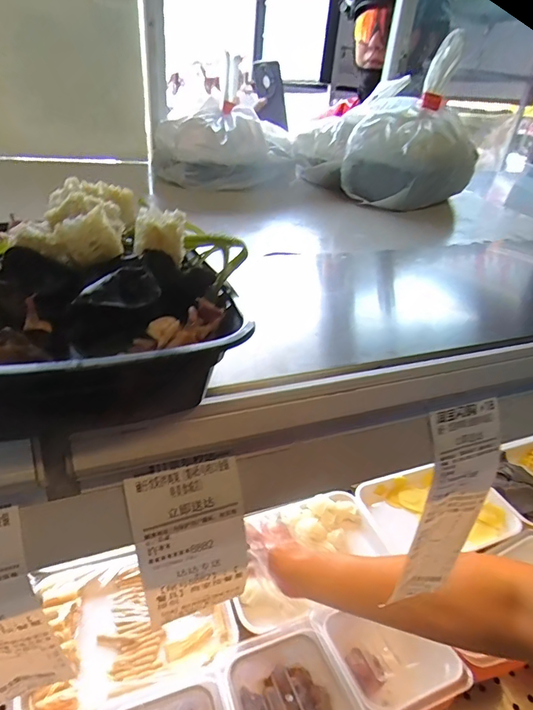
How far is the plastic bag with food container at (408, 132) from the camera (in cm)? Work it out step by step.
Edges: (340, 175), (461, 55)
Real size ≈ 26.4 cm
Size in the image = √((461 - 340)² + (175 - 55)²) = 170 px
Focal length ≈ 420 px
Depth = focal length × real size / size in the image = 420 × 26.4 / 170 = 65.2 cm
